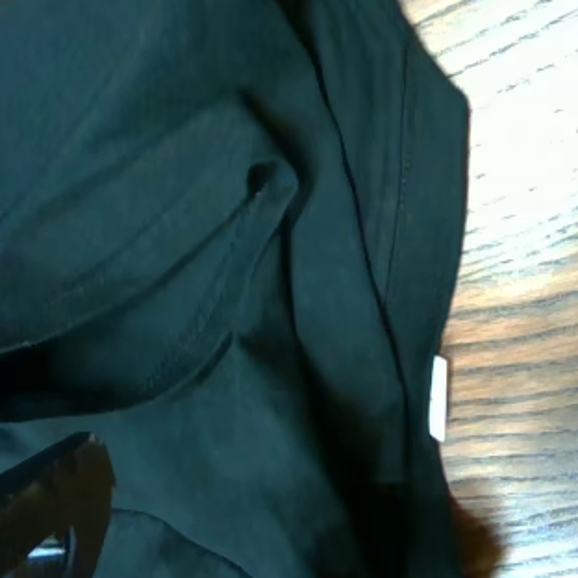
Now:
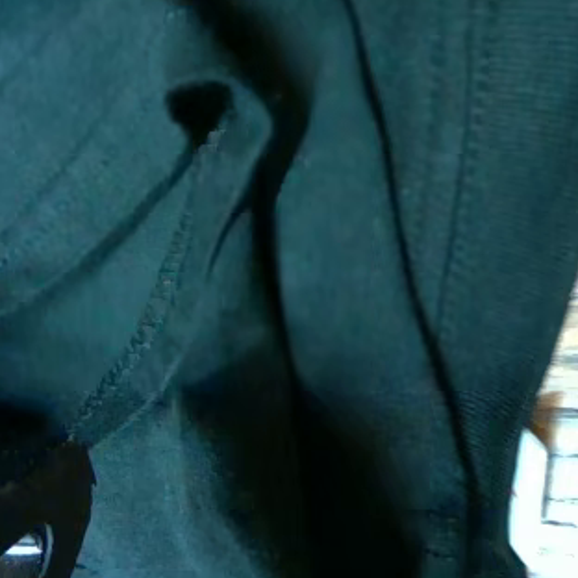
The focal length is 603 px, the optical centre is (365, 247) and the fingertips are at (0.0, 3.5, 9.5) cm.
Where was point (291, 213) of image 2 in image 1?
[302, 239]
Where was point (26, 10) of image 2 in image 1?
[143, 125]
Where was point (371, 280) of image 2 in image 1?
[348, 275]
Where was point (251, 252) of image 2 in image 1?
[277, 262]
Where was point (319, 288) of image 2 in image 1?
[316, 284]
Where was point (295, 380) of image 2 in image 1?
[299, 343]
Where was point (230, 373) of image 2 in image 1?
[261, 337]
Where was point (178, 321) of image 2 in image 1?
[226, 308]
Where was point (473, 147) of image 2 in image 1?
[402, 198]
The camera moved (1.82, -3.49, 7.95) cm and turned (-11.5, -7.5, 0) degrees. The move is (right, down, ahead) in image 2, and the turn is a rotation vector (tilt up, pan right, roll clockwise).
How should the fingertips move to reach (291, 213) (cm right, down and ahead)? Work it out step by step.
Same point in image 1: (302, 239)
Lens distortion: small
Without the rotation = (302, 239) rotated by (11.5, 7.5, 0) degrees = (381, 116)
Parallax in y = 116 - 213 = -97 px
Pixels from centre = 116 - 247 = -131 px
Depth = (focal length * move down - pixels from centre * move ahead) / parallax = (603 * (-3.49) - (-131) * 7.95) / (-97) = (-2104.47 - (-1041.45)) / (-97) = -1063.02 / (-97) = 11.0 cm
Right of the camera = (x - centre x) * depth / focal length = (291 - 365) * 11.0 / 603 = -1.3 cm
Down from the camera = (y - centre y) * depth / focal length = (213 - 247) * 11.0 / 603 = -0.6 cm
Offset = (right, down, depth) - fingertips = (-1.3, -0.6, 11.0) - (0.0, 3.5, 9.5) = (-1.3, -4.1, 1.5) cm
Between the fingers? no
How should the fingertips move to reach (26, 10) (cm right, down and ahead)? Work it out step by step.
Same point in image 1: (143, 125)
Lens distortion: small
Without the rotation = (143, 125) rotated by (11.5, 7.5, 0) degrees = (218, -1)
Parallax in x = 218 - 26 = 192 px
Pixels from centre = 218 - 365 = -147 px
Depth = (focal length * move right - pixels from centre * move ahead) / parallax = (603 * 1.82 - (-147) * 7.95) / 192 = (1097.46 - (-1168.65)) / 192 = 2266.11 / 192 = 11.8 cm
Right of the camera = (x - centre x) * depth / focal length = (26 - 365) * 11.8 / 603 = -6.6 cm
Down from the camera = (y - centre y) * depth / focal length = (10 - 247) * 11.8 / 603 = -4.6 cm
Offset = (right, down, depth) - fingertips = (-6.6, -4.6, 11.8) - (0.0, 3.5, 9.5) = (-6.6, -8.1, 2.3) cm
Between the fingers? no
